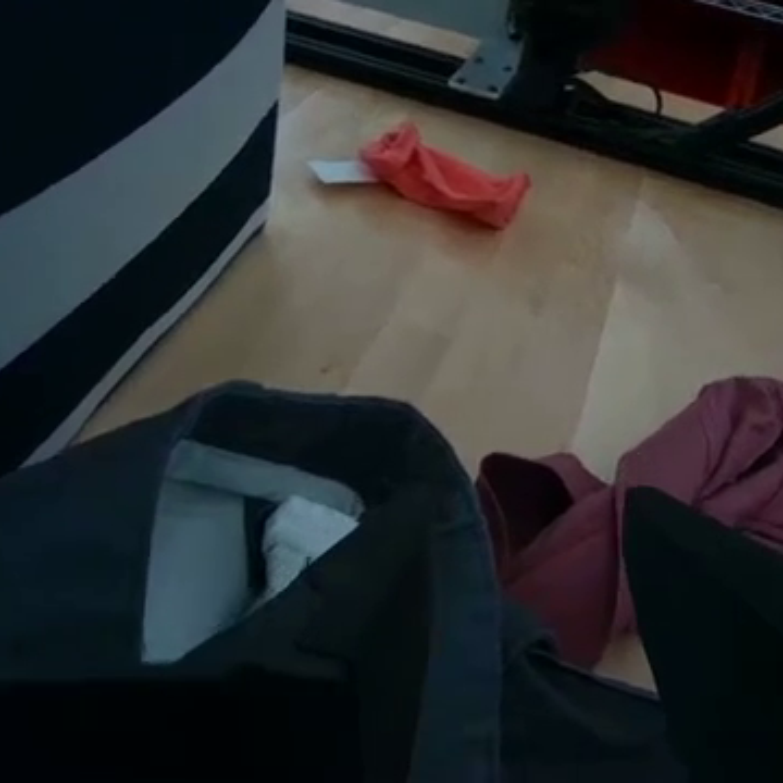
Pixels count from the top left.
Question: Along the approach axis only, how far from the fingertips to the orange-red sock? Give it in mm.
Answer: 447 mm ahead.

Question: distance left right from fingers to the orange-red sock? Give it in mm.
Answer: I'd say 39 mm left.

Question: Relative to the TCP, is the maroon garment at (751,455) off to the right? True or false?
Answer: true

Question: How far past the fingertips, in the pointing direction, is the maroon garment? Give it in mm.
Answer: 213 mm forward.

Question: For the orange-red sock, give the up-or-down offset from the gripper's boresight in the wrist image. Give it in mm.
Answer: A correction of 32 mm up.

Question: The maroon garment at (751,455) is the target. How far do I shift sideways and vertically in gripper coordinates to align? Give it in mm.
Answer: Move the gripper 125 mm right and 86 mm down.

